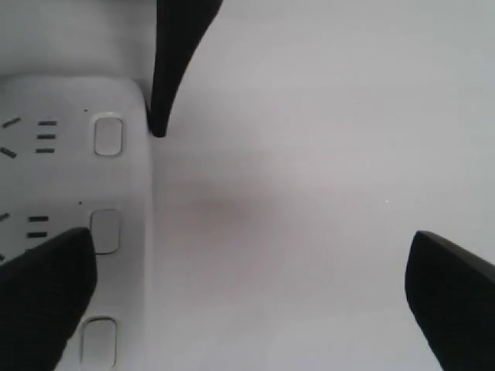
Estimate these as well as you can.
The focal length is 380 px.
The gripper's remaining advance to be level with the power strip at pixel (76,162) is 55 millimetres.
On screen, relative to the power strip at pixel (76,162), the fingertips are lower.
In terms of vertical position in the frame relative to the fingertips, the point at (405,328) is further down.
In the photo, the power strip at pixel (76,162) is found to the left of the gripper.
